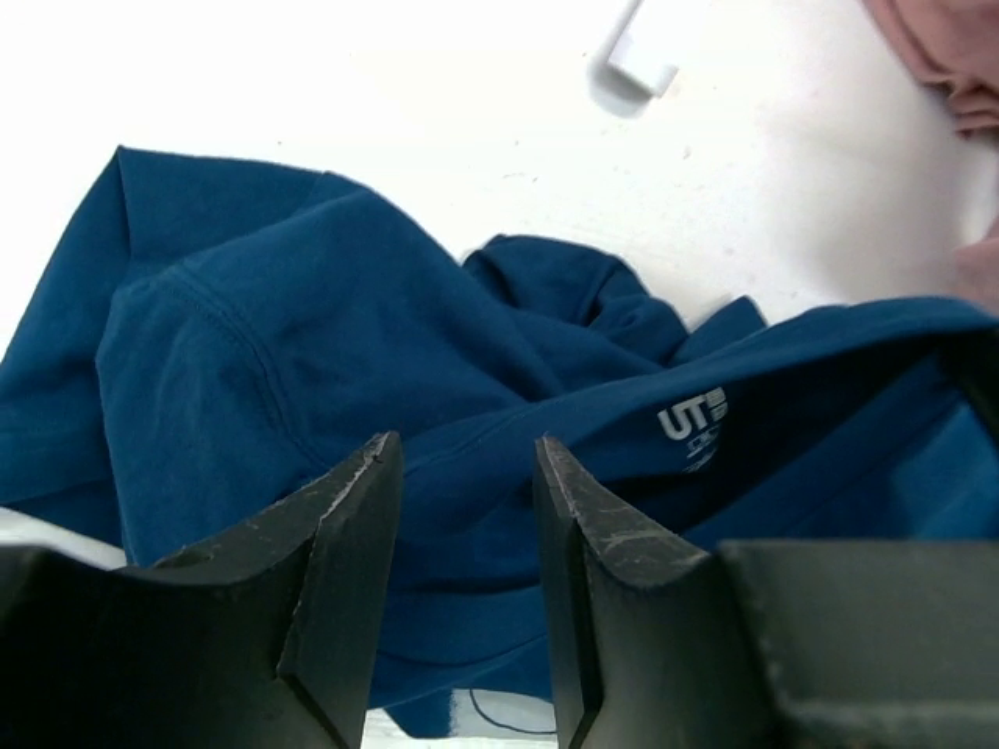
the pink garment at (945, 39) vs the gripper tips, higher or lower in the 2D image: Higher.
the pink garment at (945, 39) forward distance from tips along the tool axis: 11.3 inches.
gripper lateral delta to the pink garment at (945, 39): 10.3 inches right.
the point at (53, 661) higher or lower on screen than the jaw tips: Lower.
